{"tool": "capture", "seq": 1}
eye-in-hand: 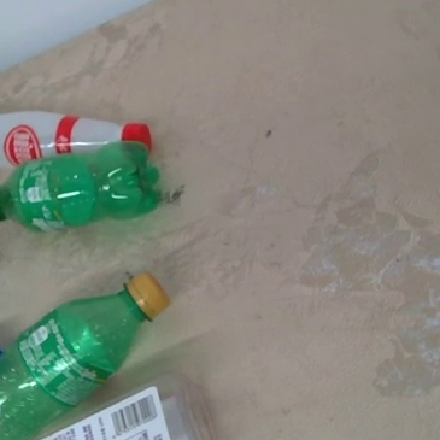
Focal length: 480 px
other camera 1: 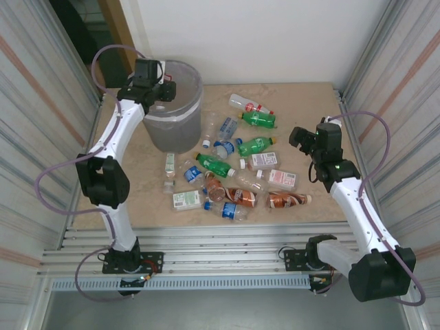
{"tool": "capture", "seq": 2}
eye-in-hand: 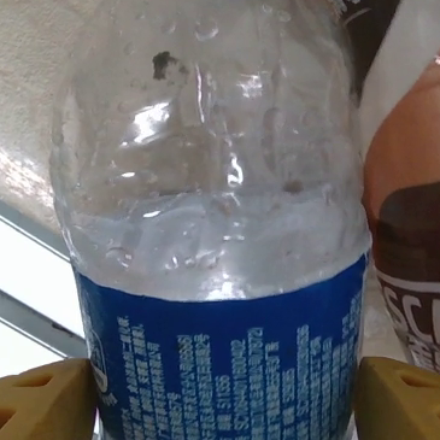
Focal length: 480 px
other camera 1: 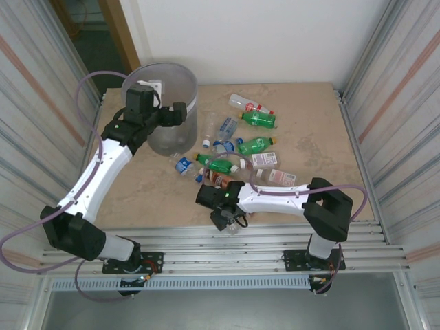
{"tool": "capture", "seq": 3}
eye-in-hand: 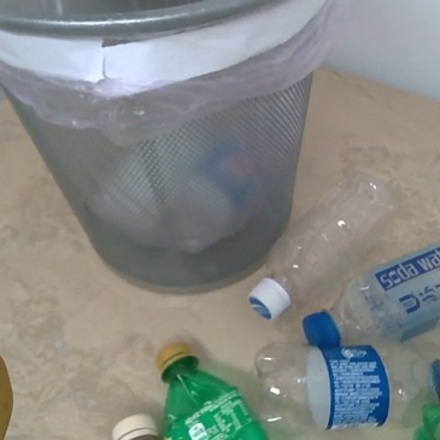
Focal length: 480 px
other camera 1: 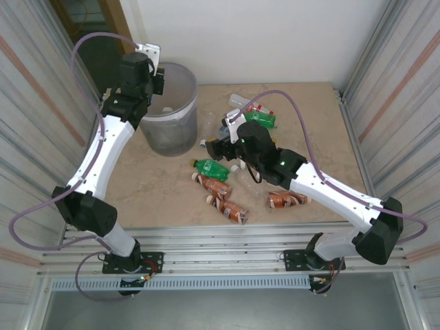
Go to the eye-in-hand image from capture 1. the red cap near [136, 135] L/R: left
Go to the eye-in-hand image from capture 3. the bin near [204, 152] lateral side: left
